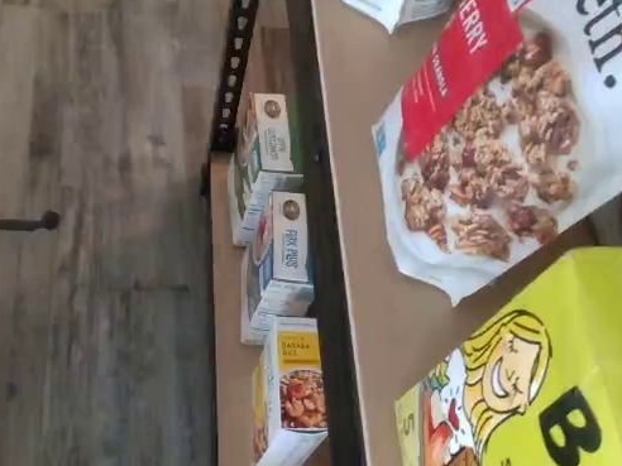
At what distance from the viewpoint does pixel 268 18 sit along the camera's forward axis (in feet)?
4.913

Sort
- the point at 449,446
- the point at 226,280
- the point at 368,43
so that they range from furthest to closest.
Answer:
the point at 226,280, the point at 368,43, the point at 449,446

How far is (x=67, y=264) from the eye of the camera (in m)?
1.110

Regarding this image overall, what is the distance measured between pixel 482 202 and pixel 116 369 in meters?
0.810

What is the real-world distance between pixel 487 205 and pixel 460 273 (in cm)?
4.9

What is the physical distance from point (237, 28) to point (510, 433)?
809 mm

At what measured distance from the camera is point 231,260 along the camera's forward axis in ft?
3.567

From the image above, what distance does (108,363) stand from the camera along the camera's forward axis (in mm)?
1045

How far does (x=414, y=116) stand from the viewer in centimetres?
38.1

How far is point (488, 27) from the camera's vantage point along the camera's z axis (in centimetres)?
33.5

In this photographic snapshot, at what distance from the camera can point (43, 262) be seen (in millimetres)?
1104

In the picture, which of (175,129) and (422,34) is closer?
(422,34)

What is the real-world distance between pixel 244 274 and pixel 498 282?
649 mm

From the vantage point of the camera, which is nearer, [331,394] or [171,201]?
[331,394]

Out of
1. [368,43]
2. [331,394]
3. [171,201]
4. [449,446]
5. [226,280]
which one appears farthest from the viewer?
[171,201]

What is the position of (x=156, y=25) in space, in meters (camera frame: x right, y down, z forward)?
(-0.281, -0.375, 1.396)

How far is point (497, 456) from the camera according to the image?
258 millimetres

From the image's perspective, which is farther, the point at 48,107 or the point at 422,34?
the point at 48,107

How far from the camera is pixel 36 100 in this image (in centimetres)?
125.3

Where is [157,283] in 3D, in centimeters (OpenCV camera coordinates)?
(-22.8, 7.5, 112.4)

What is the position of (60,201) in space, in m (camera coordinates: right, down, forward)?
(-0.383, -0.048, 1.163)

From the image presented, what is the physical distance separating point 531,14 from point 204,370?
84.1 cm

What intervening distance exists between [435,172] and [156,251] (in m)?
0.846
